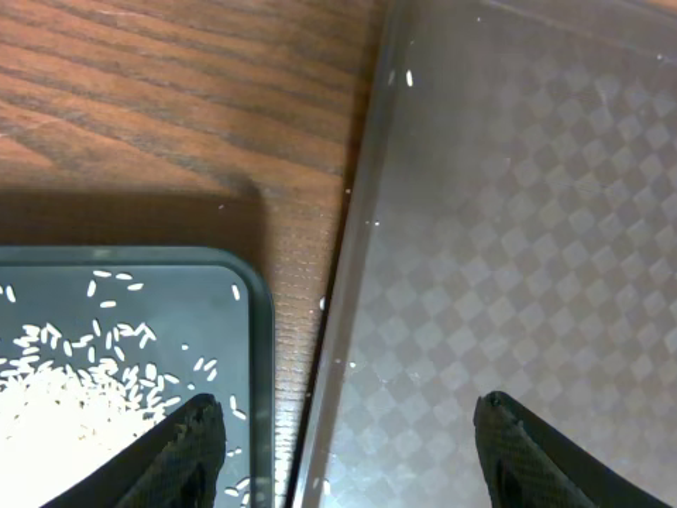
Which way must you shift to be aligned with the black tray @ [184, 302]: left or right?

Left.

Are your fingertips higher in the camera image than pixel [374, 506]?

Yes.

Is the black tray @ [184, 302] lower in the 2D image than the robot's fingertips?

No.

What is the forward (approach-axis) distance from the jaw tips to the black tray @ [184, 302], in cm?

10 cm.

